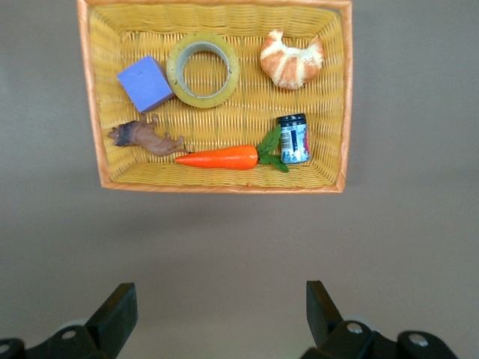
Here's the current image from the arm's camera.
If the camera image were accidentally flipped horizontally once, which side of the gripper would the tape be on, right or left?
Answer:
right
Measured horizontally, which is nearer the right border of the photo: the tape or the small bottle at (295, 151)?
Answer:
the small bottle
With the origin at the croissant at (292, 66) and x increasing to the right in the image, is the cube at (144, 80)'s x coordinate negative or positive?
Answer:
negative
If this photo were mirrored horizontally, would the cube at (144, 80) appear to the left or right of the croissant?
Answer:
right
